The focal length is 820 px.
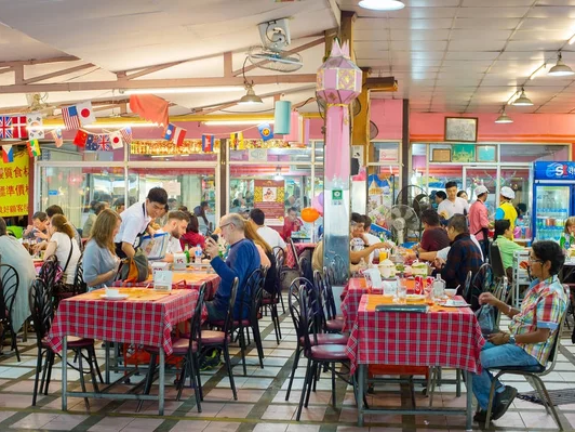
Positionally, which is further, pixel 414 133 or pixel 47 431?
pixel 414 133

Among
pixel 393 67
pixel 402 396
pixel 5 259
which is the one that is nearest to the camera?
pixel 402 396

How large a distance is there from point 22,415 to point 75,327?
712 mm

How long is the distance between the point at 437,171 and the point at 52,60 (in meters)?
9.92

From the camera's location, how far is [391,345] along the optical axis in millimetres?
5168

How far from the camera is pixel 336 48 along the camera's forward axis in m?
8.23

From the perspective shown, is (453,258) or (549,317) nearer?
(549,317)

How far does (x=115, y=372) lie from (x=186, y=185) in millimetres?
9874

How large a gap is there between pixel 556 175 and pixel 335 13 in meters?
8.36

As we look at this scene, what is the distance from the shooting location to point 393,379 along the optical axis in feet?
20.5

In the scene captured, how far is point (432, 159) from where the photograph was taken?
1762 centimetres

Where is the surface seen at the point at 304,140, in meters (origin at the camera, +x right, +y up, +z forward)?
(0.29, 1.30, 14.13)

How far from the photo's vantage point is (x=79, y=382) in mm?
6699

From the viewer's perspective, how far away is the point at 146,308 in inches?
218

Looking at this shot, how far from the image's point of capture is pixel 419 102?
52.8ft

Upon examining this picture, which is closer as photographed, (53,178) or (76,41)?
(76,41)

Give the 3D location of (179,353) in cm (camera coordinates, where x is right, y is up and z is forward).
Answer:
(-74, -95, 570)

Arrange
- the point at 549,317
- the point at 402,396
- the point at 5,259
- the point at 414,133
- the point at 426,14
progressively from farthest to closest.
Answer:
the point at 414,133, the point at 426,14, the point at 5,259, the point at 402,396, the point at 549,317

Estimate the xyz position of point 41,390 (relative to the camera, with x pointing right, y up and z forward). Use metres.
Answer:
(-1.88, -1.33, 6.28)

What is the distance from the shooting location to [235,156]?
1655 centimetres

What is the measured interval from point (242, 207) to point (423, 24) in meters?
7.46

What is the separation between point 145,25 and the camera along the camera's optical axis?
308 inches

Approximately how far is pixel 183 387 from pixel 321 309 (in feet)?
4.06
